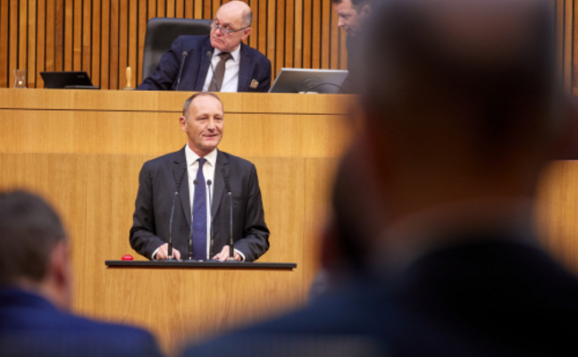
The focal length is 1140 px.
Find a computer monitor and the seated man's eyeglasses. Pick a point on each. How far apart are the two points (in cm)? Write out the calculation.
Computer monitor: at (308, 80), depth ≈ 466.2 cm
Seated man's eyeglasses: at (225, 29), depth ≈ 494.6 cm
Difference in the image plane ≈ 43.1 cm
Depth difference = 494.6 - 466.2 = 28.4 cm
Distance = sqrt(difference in the image plane^2 + depth difference^2) = sqrt(43.1^2 + 28.4^2) = 51.6 cm
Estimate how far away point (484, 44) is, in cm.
186.0
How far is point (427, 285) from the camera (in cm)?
185.0
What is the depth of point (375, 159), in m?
1.869
